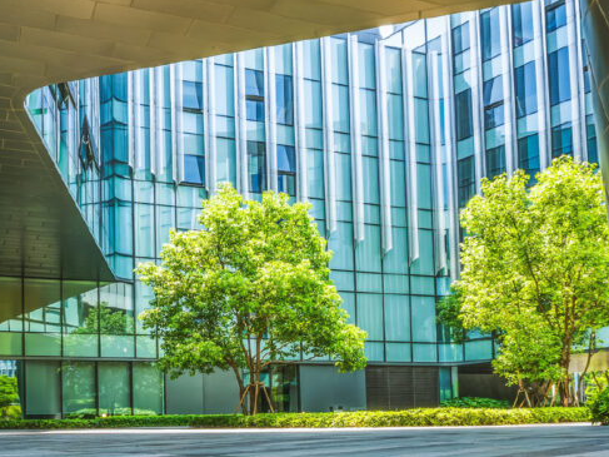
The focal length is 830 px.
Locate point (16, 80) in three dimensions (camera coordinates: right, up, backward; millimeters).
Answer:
(-6372, 3271, -18185)

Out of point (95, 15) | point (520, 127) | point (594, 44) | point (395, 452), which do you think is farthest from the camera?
point (520, 127)

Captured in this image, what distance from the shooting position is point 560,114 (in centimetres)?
4022

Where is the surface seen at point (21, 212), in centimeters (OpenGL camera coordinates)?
(-941, 55, -2752)

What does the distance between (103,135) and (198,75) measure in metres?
6.12

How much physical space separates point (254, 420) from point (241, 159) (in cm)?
1753

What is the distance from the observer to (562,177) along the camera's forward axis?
24834 mm

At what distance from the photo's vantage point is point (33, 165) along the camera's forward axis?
23185mm

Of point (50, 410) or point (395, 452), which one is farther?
point (50, 410)

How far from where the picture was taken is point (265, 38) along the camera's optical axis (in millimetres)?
17226

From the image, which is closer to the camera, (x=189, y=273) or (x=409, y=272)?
(x=189, y=273)

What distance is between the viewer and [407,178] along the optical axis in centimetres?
4611

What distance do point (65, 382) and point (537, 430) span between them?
28.1 m

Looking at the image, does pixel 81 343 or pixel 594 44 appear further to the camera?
pixel 81 343

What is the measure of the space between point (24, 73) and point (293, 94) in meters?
26.8

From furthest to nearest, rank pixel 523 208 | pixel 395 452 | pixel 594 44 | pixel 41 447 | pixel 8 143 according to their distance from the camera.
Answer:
pixel 523 208 > pixel 8 143 > pixel 594 44 > pixel 41 447 > pixel 395 452

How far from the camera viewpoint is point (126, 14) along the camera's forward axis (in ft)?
51.3

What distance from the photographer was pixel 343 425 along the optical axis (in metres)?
24.2

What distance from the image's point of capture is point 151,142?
130ft

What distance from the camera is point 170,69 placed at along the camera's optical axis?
40846 mm

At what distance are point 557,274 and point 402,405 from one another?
21404 mm

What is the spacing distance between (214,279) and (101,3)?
14153mm

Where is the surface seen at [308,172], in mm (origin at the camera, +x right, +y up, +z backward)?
(180, 2964, -43596)
